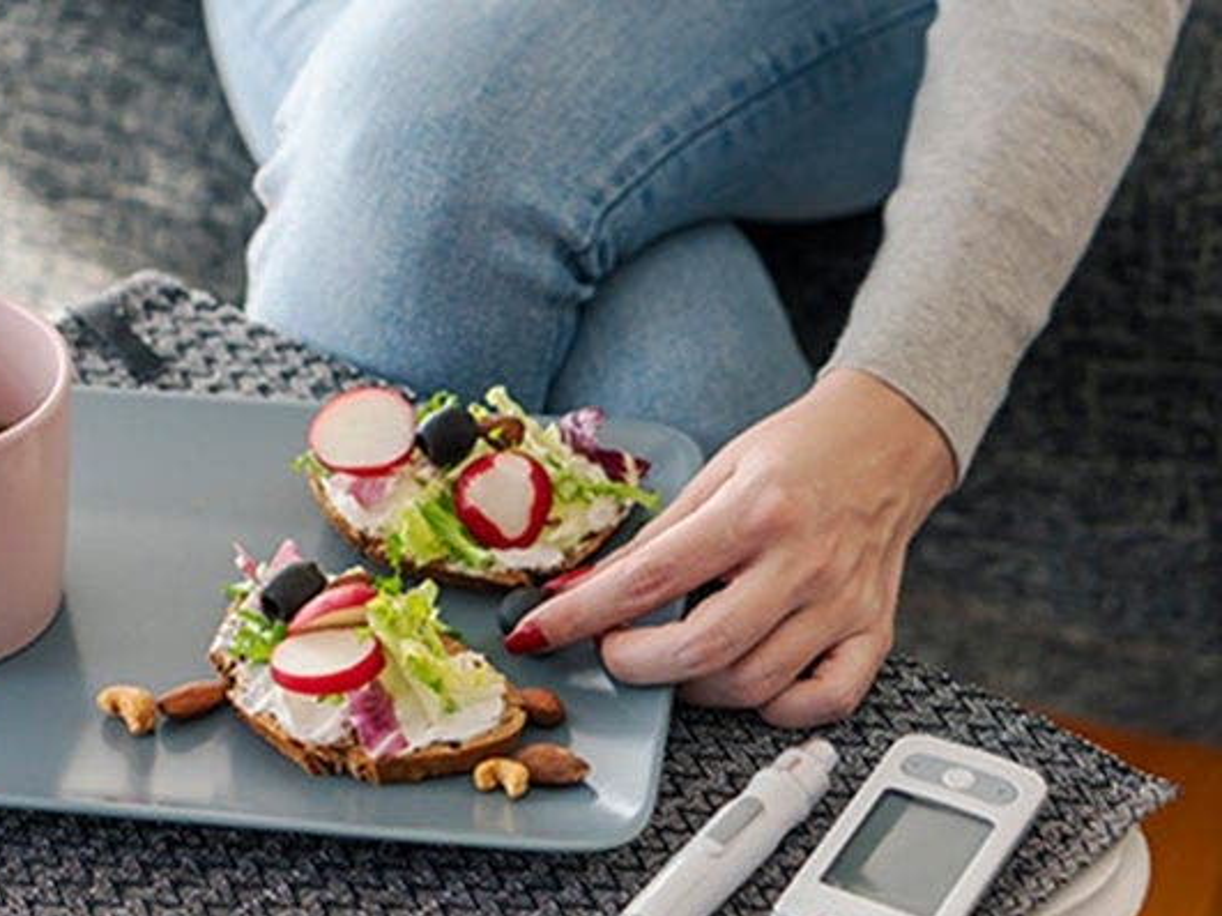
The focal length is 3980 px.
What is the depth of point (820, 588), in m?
1.19
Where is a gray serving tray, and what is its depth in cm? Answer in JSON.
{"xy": [100, 638], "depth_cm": 115.7}
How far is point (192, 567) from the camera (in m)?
1.19
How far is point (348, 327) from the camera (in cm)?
131.0
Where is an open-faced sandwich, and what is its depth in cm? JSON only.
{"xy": [470, 484], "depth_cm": 117.5}
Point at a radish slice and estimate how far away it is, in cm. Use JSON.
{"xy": [327, 661], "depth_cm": 110.6}
